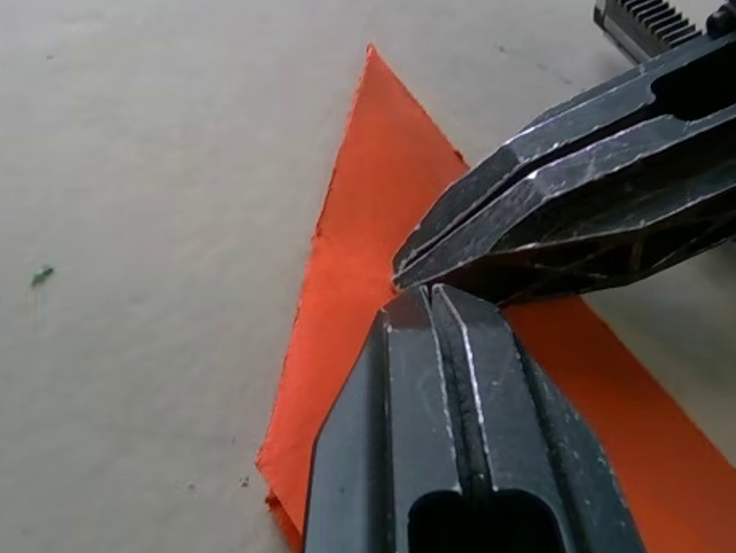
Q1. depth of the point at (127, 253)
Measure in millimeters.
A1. 117

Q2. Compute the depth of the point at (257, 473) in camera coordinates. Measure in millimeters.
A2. 99

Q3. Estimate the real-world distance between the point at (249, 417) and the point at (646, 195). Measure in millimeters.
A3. 72

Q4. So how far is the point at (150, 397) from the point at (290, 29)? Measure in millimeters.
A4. 98

